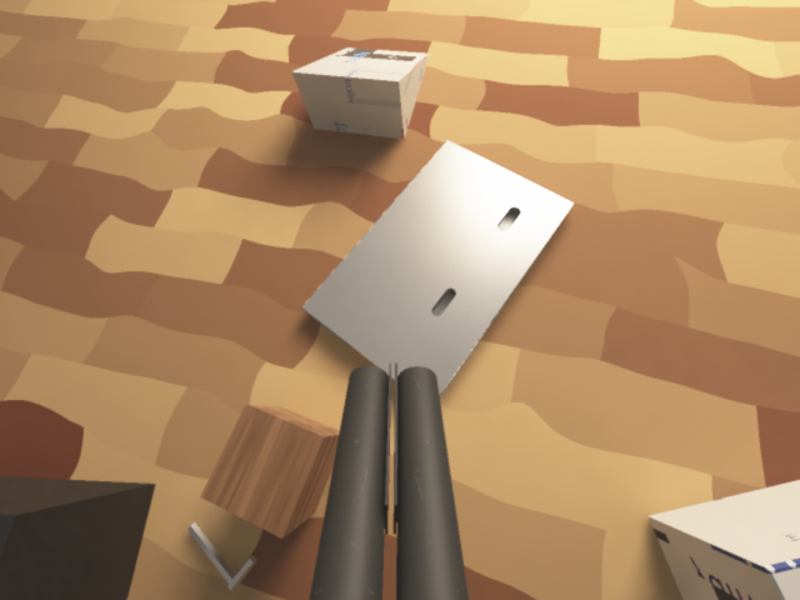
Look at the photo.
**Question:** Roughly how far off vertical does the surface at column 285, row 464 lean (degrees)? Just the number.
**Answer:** 90

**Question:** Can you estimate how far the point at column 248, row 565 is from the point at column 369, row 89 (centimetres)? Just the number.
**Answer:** 23.6

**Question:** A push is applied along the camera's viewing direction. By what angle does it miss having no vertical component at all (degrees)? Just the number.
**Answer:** 69

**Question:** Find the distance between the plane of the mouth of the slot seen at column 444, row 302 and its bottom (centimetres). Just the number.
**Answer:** 0.7

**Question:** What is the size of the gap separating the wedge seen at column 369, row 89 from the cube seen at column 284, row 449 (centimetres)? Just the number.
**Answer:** 17.2

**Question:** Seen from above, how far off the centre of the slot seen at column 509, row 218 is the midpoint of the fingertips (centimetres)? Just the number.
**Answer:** 10.4

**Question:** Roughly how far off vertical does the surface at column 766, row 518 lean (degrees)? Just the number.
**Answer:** 0

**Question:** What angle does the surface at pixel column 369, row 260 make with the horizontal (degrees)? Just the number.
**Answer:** 0

